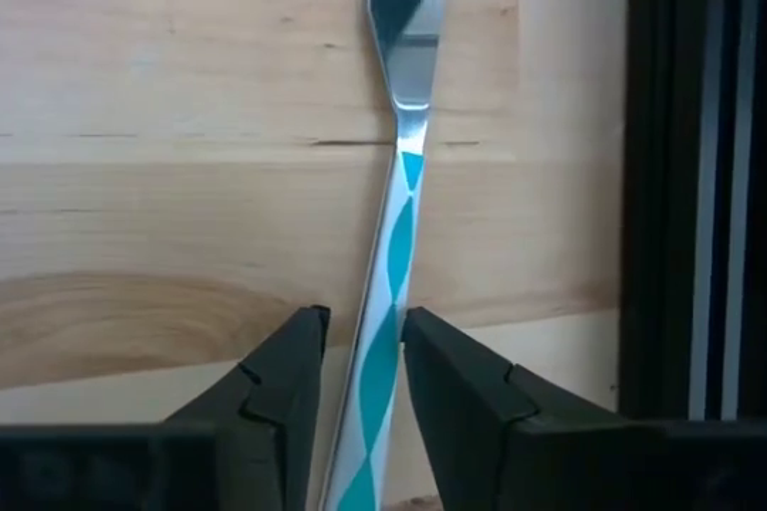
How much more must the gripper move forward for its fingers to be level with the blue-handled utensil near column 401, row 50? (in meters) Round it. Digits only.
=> 0.02
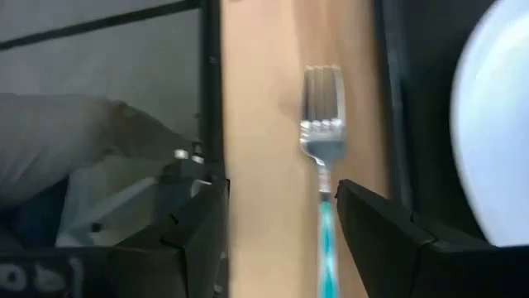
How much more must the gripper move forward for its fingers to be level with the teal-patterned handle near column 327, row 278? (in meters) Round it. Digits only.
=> 0.03
